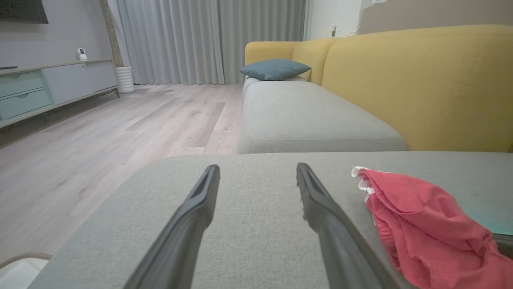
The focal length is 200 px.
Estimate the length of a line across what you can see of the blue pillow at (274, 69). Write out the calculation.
True size ≈ 64.8 cm
Endpoints: (239, 70), (310, 68)
Size in pixels = √((310 − 239)² + (70 − 68)²) = 71 px
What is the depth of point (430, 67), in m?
0.594
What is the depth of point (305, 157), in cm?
44.0
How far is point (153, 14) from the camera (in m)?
3.086
